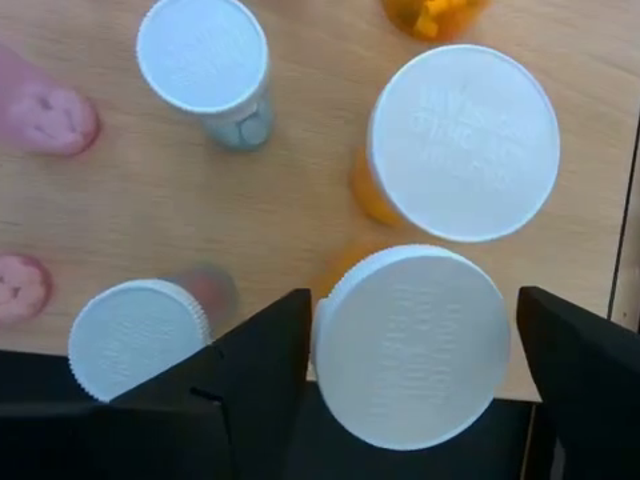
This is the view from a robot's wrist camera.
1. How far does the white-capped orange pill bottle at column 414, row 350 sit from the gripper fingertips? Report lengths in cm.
approximately 1.8 cm
